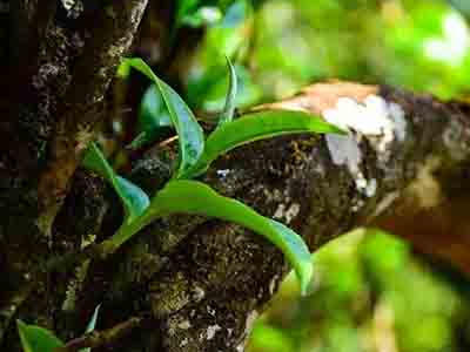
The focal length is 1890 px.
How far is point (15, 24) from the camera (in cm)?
77.0
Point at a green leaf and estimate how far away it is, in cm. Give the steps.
Location: (222, 210)
Edges: (152, 201), (307, 248)
Size in the image = sqrt((307 - 152)^2 + (248 - 201)^2) = 162 px
Physical size: about 6.5 cm
Distance from the camera = focal length * physical size / size in the image = 1890 * 6.5 / 162 = 75.8 cm
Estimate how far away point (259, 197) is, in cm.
86.4
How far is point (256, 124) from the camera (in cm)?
78.6
